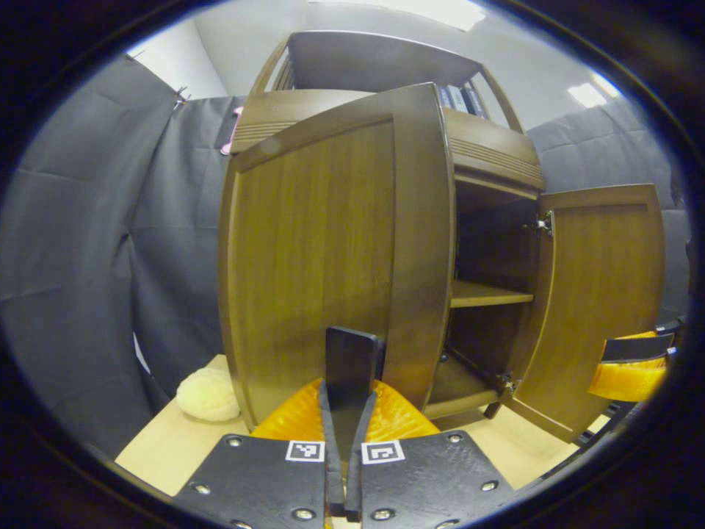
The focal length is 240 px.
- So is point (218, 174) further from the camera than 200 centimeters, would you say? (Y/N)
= N
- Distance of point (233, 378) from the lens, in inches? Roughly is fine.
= 12
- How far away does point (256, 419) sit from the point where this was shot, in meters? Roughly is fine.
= 0.32
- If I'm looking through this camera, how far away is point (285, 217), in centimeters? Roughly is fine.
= 23
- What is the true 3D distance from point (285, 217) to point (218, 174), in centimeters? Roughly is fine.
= 77
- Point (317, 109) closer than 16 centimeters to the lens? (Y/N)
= N
